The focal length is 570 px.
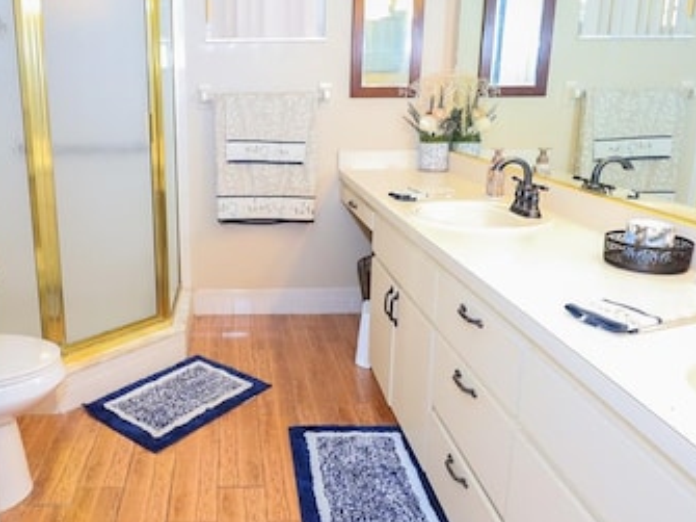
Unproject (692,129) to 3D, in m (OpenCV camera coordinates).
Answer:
(0.81, -0.33, 1.54)

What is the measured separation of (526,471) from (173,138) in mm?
2147

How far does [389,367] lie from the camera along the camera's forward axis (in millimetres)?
2161

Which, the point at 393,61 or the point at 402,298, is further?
the point at 393,61

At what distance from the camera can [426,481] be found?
1.94 meters

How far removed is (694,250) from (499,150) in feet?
3.12

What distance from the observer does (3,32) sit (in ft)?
5.85

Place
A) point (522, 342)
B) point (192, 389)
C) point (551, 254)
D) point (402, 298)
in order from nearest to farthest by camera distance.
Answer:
1. point (522, 342)
2. point (551, 254)
3. point (402, 298)
4. point (192, 389)

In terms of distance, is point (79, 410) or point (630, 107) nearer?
point (630, 107)

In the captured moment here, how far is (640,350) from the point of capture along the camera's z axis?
103 centimetres

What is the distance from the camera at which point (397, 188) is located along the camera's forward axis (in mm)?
2433

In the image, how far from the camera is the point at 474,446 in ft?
4.82

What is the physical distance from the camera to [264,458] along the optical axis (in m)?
1.98

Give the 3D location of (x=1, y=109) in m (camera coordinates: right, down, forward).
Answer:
(-1.29, -0.56, 1.86)

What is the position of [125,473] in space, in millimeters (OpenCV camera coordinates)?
(-740, 695, 1822)

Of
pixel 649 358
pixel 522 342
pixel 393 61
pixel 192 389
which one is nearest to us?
pixel 649 358

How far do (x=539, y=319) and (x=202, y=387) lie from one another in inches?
63.5

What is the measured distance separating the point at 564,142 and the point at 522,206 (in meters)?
0.30

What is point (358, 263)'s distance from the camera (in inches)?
121

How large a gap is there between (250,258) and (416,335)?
56.5 inches

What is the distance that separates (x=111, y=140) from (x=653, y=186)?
1889mm

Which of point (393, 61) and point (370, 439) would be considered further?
point (393, 61)

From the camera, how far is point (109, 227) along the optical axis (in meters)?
2.29
